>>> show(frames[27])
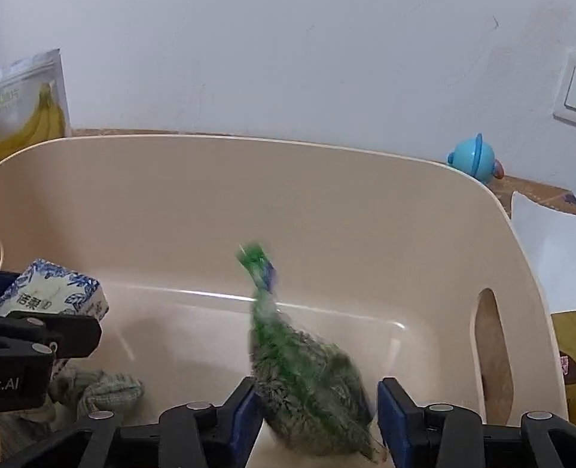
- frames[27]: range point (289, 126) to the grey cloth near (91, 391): 402 mm.
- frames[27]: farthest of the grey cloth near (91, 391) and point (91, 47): Point (91, 47).
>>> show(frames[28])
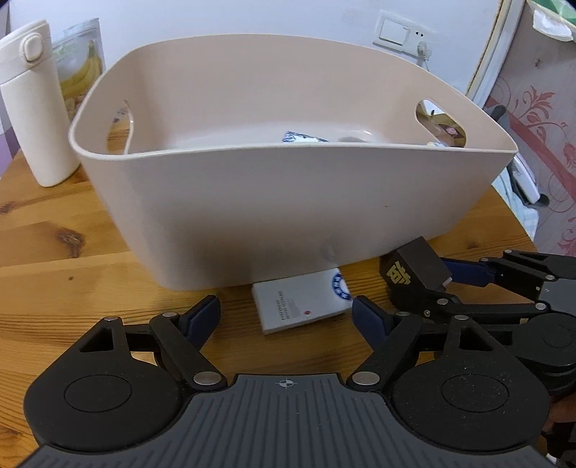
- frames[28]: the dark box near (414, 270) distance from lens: 163 mm.
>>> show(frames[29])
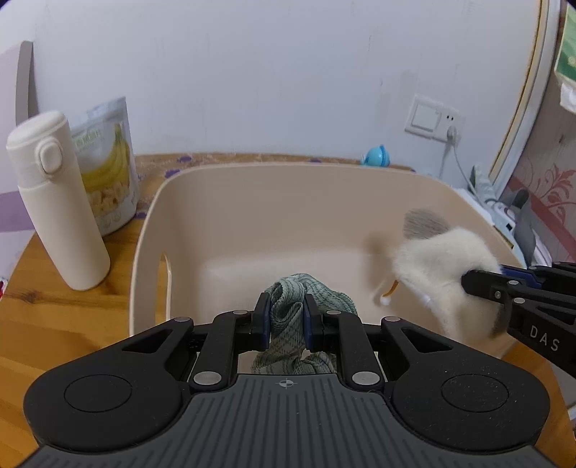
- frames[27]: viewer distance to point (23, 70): 356 mm.
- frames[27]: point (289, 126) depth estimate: 535 mm.
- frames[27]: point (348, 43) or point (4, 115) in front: Point (4, 115).
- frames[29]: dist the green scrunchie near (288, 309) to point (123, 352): 88 mm.
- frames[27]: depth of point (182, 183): 271 mm.
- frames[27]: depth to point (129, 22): 495 mm.
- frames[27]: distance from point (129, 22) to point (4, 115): 218 mm.
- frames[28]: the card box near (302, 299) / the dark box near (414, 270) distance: 76 mm.
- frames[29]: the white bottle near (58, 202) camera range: 160 mm.
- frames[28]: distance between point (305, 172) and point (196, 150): 38 mm.
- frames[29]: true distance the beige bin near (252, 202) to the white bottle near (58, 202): 178 mm.
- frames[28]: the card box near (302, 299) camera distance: 163 mm.
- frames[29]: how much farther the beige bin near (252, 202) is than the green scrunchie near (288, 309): 107 mm.
